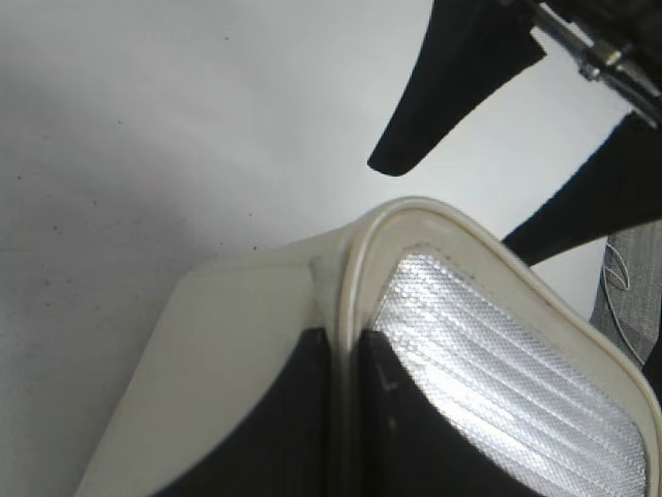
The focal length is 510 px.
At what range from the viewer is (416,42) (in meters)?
0.342

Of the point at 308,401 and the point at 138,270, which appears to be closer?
the point at 308,401

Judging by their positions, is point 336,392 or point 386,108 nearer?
point 336,392

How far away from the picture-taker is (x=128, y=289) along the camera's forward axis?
0.229m

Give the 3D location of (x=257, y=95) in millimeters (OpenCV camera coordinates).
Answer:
(-40, -74, 277)

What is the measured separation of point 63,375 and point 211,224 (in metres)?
0.091

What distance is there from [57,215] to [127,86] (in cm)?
7.0

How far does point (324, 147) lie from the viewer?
0.961ft

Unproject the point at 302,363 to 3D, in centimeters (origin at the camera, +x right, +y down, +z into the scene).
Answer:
(-0.6, 2.6, 9.9)

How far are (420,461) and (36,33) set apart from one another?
0.804 feet

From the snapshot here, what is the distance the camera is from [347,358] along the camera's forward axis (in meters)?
0.108

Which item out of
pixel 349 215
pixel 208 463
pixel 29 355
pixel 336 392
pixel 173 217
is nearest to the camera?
pixel 208 463

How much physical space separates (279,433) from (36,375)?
17.4 centimetres

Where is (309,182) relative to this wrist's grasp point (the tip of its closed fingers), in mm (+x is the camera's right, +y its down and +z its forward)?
(-14, -59, 164)

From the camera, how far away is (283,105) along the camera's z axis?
284mm

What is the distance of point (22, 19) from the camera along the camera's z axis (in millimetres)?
226

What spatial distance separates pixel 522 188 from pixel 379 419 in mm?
321

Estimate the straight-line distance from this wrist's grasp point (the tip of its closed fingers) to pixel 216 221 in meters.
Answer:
0.151

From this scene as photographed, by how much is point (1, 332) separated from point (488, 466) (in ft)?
0.669

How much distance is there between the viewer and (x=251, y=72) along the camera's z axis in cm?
27.8

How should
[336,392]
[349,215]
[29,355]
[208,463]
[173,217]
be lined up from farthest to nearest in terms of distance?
[349,215] > [173,217] > [29,355] > [336,392] > [208,463]

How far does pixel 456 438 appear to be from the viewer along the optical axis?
0.249 feet

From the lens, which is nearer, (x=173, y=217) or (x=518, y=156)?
(x=173, y=217)

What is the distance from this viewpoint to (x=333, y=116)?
0.982 feet

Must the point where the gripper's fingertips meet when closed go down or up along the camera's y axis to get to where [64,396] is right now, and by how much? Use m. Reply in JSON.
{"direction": "down", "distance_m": 0.036}

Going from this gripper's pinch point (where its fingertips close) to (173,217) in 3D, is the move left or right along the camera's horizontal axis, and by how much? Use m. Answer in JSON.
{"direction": "left", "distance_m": 0.078}

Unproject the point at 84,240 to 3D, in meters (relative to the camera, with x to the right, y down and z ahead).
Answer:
(-0.108, 0.004, 0.224)
